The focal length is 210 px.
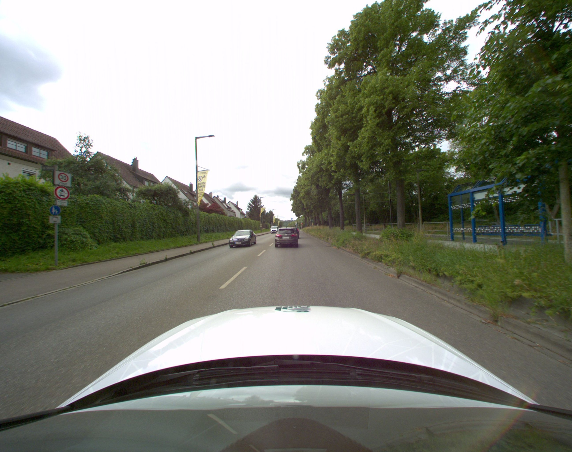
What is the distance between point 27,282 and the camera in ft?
22.4

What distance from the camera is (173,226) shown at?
20.5 metres

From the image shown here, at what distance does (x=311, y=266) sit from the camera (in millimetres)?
8228

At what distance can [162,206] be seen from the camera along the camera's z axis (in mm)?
20010

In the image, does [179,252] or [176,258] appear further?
[179,252]

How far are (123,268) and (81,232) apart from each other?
15.8ft

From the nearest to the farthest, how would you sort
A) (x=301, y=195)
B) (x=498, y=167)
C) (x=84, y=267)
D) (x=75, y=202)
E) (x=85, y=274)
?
(x=498, y=167) → (x=85, y=274) → (x=84, y=267) → (x=75, y=202) → (x=301, y=195)

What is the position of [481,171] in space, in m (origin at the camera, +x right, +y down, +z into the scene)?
(4.33, -1.19, 4.85)

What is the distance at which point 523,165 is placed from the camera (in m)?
4.26

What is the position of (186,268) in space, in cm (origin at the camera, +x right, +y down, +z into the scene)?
(-436, 180, 901)

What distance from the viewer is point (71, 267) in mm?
8997

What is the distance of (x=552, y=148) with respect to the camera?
337cm

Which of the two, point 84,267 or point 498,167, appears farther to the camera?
point 84,267

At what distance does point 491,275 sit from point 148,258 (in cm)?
1380

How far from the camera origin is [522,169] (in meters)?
4.37

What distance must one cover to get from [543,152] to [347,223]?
75504 mm

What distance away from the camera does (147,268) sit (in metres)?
9.38

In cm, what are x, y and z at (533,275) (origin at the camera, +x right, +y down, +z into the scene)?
(381, 79, 335)

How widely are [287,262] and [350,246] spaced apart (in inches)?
198

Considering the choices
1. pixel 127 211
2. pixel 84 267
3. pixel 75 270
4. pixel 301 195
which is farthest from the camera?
pixel 301 195

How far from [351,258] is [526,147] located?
21.7 feet

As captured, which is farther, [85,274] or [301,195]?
[301,195]

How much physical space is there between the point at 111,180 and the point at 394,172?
1765 centimetres
